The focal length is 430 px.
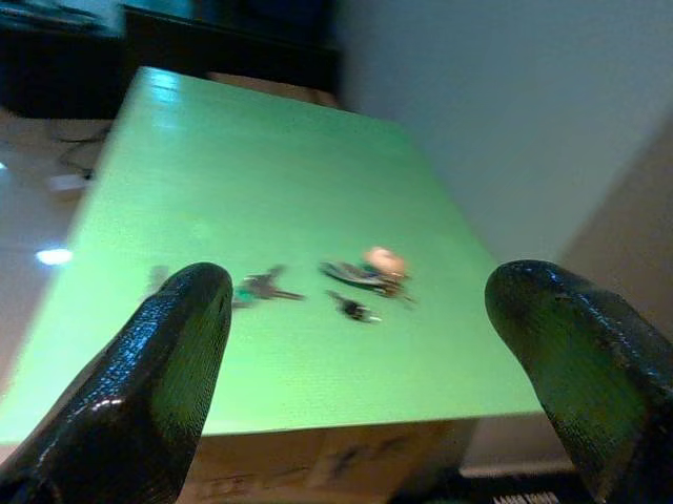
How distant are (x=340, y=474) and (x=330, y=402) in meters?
0.181

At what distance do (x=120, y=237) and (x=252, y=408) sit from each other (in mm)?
207

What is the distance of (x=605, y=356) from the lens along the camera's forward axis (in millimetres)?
67

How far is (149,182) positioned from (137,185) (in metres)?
0.014

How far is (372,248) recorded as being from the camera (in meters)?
0.475

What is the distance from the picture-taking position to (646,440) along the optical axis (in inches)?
2.37

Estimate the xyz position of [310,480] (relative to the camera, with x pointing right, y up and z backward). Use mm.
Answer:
(-27, -237, -435)

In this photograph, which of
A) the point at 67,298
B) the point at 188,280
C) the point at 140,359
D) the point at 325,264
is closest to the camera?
the point at 140,359

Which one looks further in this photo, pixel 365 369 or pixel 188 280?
pixel 365 369

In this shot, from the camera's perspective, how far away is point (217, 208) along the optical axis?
455 mm

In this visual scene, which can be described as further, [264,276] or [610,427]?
[264,276]

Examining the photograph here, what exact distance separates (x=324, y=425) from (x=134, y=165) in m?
0.355

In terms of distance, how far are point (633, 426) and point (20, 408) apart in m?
0.317

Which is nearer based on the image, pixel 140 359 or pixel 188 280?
pixel 140 359

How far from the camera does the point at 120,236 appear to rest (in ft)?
1.268

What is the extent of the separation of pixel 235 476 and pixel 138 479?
0.359 m

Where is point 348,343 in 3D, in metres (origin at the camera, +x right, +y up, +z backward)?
(0.010, -0.079, -0.360)

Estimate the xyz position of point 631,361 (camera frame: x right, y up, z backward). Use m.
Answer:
(0.044, -0.017, -0.063)

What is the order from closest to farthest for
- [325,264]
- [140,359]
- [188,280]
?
1. [140,359]
2. [188,280]
3. [325,264]

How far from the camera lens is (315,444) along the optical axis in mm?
375

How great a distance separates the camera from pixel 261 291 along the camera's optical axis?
14.94 inches

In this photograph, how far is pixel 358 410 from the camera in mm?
317

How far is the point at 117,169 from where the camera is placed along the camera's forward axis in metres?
0.459
